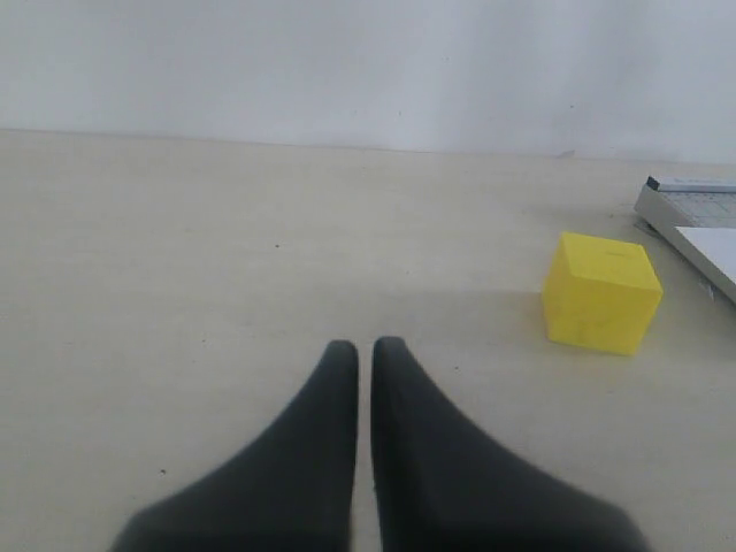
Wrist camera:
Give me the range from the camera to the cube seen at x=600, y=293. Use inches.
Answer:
About 15.3 inches from the camera.
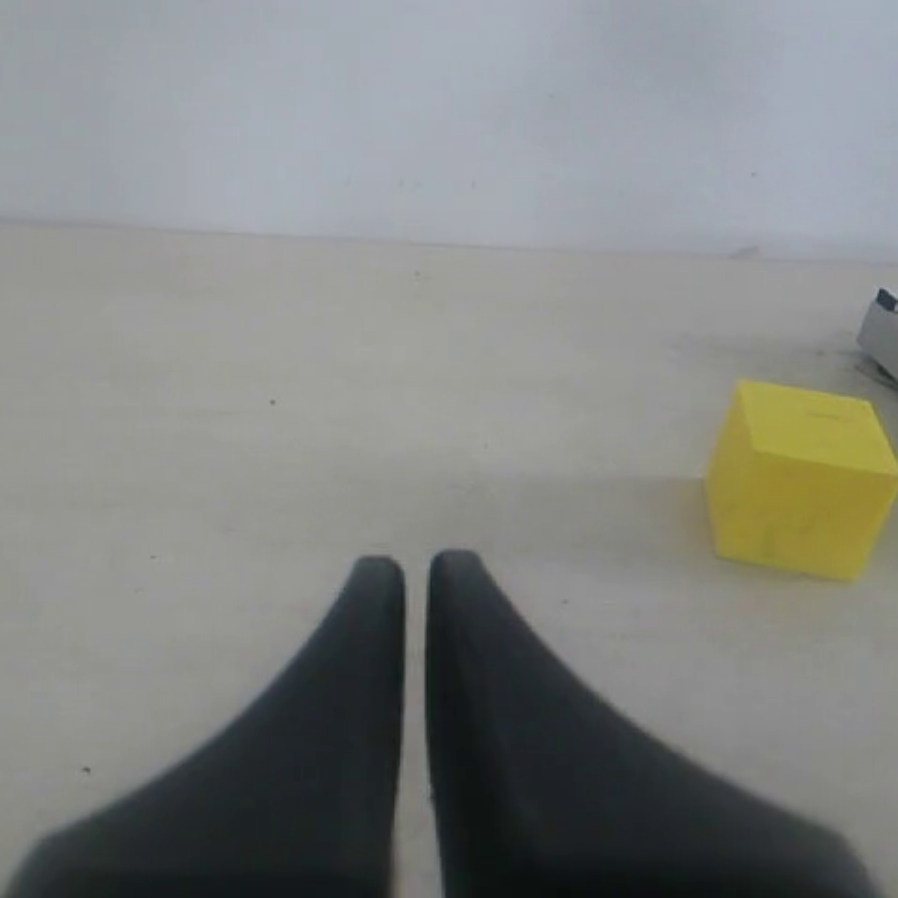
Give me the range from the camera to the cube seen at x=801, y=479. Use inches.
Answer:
About 15.3 inches from the camera.
